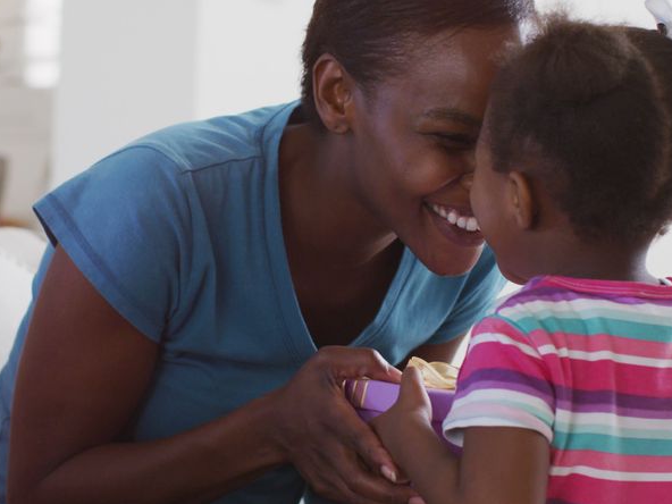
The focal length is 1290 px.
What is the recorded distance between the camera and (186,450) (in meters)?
1.22

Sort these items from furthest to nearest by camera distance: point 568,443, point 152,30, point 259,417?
point 152,30 → point 259,417 → point 568,443

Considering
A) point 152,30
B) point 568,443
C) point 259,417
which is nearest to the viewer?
point 568,443

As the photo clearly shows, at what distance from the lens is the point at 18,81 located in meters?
4.72

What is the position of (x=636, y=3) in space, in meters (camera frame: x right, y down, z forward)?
(0.74, -0.61, 3.22)

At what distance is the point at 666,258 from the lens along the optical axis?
324cm

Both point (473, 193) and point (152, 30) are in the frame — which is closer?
point (473, 193)

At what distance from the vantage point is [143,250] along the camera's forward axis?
1.22m

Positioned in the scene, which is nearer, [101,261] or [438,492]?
[438,492]

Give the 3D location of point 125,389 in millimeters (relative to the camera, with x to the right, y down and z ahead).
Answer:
(-207, 136, 1259)

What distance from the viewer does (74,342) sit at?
121 centimetres

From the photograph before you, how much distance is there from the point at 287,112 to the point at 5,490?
1.68ft

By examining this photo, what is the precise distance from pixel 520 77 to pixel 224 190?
39 cm

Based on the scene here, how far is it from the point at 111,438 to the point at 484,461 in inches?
19.4

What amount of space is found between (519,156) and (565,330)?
15 cm

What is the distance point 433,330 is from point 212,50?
91 cm

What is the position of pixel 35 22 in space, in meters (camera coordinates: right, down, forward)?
(-1.11, -0.85, 4.71)

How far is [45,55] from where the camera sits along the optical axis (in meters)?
4.68

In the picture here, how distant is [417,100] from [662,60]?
0.26 meters

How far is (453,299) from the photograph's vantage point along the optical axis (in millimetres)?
1529

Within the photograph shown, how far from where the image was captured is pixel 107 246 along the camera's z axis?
1.21 meters

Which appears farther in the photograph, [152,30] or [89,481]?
[152,30]

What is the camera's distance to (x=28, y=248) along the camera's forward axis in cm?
194
